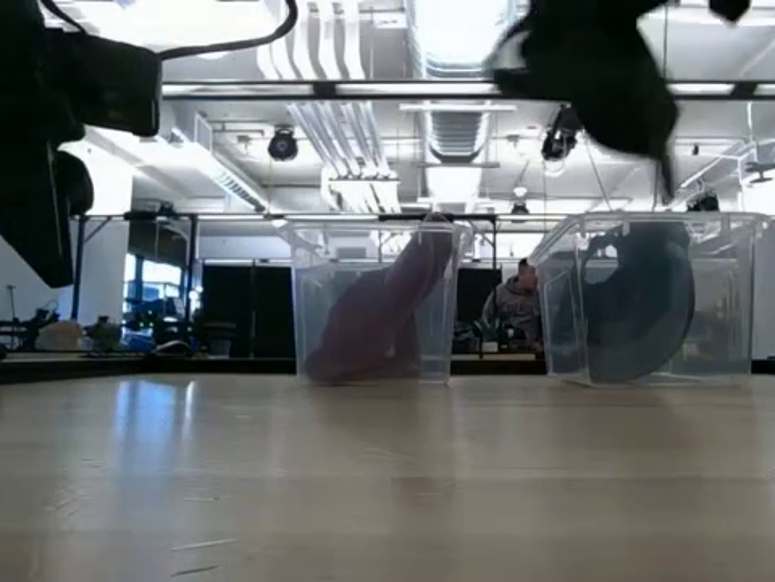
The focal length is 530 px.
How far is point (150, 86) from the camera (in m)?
0.30
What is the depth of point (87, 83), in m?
0.30
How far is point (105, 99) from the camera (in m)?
0.31
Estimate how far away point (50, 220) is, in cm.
25.4
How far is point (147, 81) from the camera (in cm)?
30.0
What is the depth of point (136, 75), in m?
0.30
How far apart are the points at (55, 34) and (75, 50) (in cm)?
1.2
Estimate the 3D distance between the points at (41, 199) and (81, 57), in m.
0.09
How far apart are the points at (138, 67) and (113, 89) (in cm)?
2.1
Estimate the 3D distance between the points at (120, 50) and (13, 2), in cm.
8.6
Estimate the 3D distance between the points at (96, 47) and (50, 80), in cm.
5.7
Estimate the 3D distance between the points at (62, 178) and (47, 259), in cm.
5.4
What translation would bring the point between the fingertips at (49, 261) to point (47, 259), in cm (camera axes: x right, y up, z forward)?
-1.2, 0.2, 1.5
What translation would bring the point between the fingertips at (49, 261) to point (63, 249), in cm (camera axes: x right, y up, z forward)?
-0.7, 0.7, 2.0
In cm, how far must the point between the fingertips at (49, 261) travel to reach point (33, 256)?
2.2
